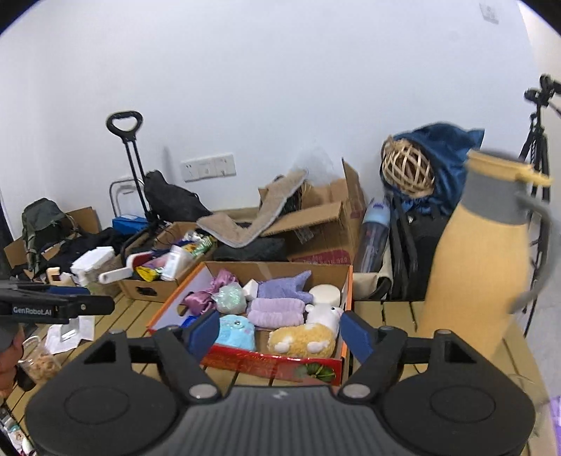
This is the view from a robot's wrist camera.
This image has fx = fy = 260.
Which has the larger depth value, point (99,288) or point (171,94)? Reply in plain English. From the camera's viewpoint, the farther of point (99,288) and point (171,94) is point (171,94).
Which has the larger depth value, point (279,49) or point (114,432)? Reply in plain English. From the camera's viewpoint, the farther of point (279,49) and point (114,432) is point (279,49).
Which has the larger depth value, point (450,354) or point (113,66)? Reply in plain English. From the camera's viewpoint, the farther of point (450,354) and point (113,66) is point (113,66).
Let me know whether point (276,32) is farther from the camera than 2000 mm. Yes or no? no
